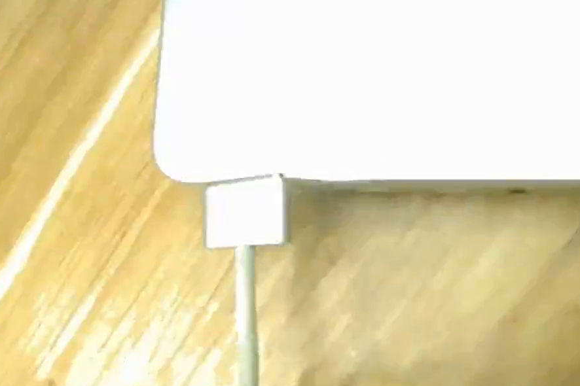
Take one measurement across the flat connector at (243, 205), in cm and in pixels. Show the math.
Real span: about 1.3 cm
Opposite edges: (242, 180), (247, 246)
Span in pixels = sqrt((247 - 242)^2 + (246 - 180)^2) = 66 px
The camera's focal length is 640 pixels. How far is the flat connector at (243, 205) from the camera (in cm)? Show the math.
Depth = focal length * real span / span in pixels = 640 * 1.3 / 66 = 12.6 cm
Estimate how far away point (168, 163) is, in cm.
13.5
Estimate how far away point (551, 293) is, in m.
0.119
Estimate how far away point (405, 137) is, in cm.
11.6
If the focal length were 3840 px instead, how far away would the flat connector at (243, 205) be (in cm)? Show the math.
Depth = focal length * real span / span in pixels = 3840 * 1.3 / 66 = 75.6 cm
